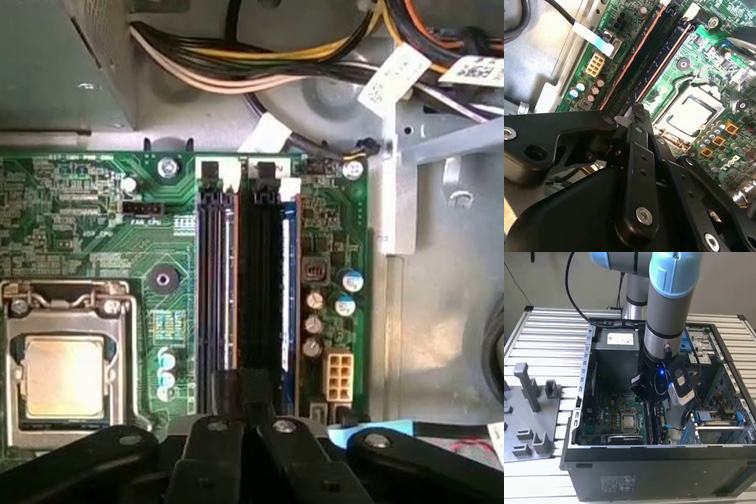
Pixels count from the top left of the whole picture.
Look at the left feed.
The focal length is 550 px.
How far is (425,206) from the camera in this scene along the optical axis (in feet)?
0.791

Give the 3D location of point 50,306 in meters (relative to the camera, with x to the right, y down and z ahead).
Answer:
(-0.078, 0.021, 0.204)

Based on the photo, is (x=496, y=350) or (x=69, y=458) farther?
(x=496, y=350)

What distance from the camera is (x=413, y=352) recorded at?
0.245 meters

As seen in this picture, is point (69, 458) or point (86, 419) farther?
point (86, 419)

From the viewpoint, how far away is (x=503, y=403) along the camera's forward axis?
0.788ft

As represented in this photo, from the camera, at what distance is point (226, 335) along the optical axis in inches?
7.98

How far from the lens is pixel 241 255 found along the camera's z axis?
202mm

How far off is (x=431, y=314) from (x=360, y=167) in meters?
0.075

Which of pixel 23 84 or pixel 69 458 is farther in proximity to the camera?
pixel 23 84

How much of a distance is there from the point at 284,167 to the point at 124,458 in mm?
139

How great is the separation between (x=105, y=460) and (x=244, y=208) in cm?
12.0

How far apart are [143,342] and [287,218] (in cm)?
7.5

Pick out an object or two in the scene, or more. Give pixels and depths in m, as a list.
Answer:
- motherboard (74,200): 0.206 m

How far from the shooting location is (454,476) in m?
0.101

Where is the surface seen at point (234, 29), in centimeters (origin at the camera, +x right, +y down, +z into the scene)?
(-0.7, -8.9, 21.7)

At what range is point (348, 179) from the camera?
22.0 cm

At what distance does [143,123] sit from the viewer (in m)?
0.217
